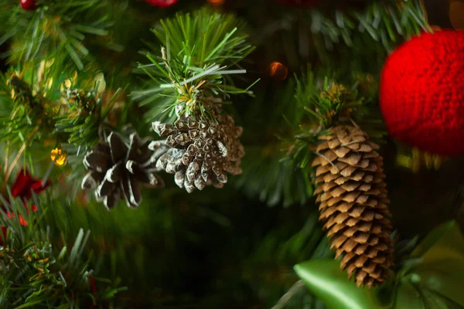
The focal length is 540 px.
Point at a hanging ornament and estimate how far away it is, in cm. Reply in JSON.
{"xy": [354, 203], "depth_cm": 35.2}
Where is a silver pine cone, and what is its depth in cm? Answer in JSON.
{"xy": [200, 151], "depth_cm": 32.0}
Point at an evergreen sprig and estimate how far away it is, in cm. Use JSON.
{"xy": [192, 62], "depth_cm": 32.2}
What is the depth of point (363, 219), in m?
0.348
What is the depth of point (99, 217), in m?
0.419
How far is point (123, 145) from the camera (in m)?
0.369
